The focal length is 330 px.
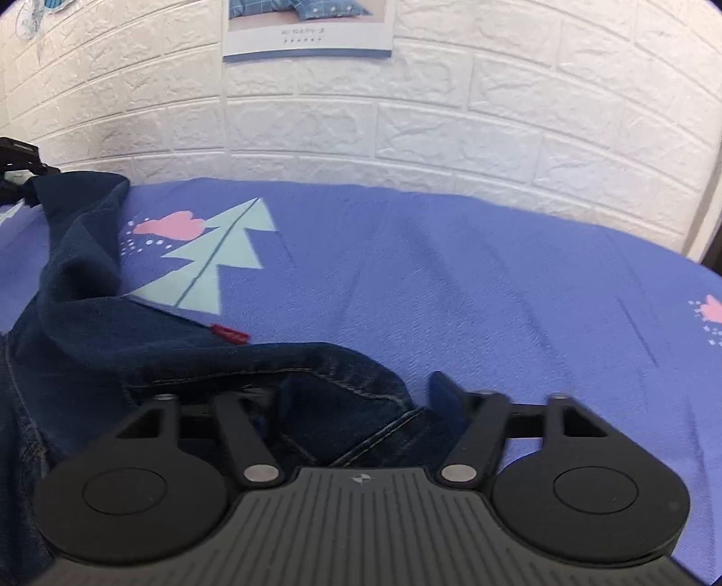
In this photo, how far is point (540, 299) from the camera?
21.9 centimetres

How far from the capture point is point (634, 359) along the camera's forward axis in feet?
0.586

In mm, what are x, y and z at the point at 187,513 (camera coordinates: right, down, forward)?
(-29, 36, 42)

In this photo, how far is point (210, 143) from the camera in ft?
1.233

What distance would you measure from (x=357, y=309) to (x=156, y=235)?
8.41 inches

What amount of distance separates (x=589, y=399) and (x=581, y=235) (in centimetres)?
20.4

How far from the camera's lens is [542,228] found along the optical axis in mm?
295

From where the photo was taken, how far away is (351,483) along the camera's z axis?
5.5 cm

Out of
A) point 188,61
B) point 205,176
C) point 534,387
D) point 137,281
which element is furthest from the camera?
point 205,176

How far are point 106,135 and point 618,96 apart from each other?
710mm

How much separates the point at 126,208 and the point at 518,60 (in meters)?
0.468

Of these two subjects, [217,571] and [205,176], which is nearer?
[217,571]

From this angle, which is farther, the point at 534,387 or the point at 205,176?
the point at 205,176

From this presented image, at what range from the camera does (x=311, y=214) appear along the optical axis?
29.1 cm

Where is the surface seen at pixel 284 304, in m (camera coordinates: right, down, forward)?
(-0.051, 0.004, 0.211)

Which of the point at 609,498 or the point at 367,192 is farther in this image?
the point at 367,192

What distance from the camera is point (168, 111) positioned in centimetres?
34.7

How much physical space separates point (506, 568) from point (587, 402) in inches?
6.56

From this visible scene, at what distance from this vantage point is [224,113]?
13.68 inches

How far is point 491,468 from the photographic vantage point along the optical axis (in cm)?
6.1

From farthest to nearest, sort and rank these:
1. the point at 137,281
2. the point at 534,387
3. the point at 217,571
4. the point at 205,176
the point at 205,176 > the point at 137,281 > the point at 534,387 > the point at 217,571

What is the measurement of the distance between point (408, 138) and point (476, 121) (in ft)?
0.258

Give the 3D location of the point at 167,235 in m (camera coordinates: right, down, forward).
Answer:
(-0.182, -0.057, 0.272)
